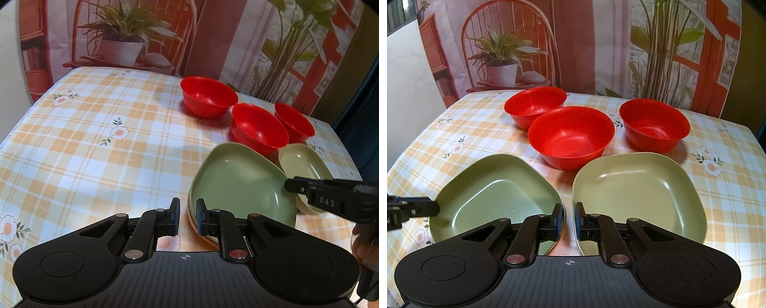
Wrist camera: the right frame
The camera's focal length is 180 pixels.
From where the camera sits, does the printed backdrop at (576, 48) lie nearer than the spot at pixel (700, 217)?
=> no
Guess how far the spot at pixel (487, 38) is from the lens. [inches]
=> 17.8 in
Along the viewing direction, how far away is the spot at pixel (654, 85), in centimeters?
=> 41.6 cm
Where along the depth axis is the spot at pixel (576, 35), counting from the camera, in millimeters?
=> 388 mm
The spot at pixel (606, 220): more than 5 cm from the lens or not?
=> yes
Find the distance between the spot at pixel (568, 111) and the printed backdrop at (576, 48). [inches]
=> 11.1 in
